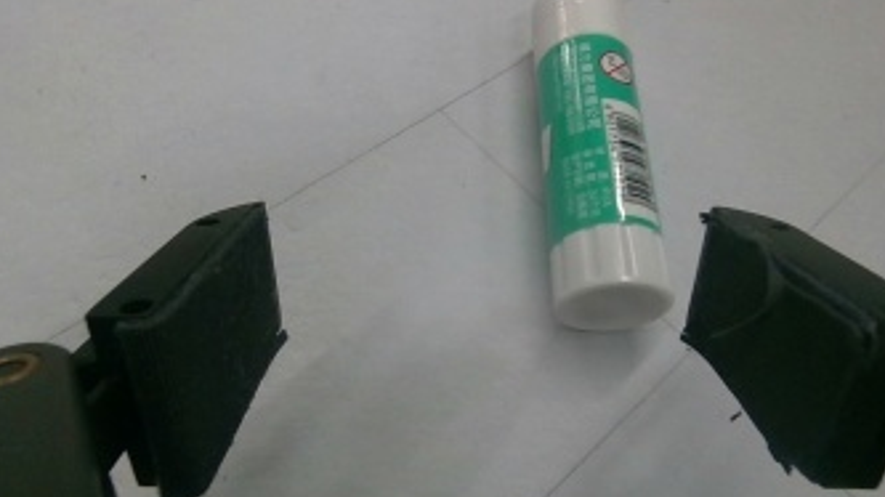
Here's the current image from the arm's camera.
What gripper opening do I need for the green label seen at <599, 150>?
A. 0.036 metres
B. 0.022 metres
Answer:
B.
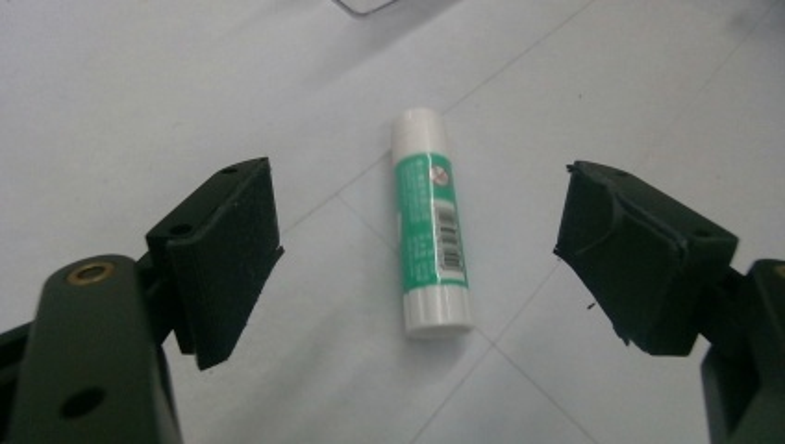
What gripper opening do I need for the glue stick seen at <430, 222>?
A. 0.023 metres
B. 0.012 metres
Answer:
A.
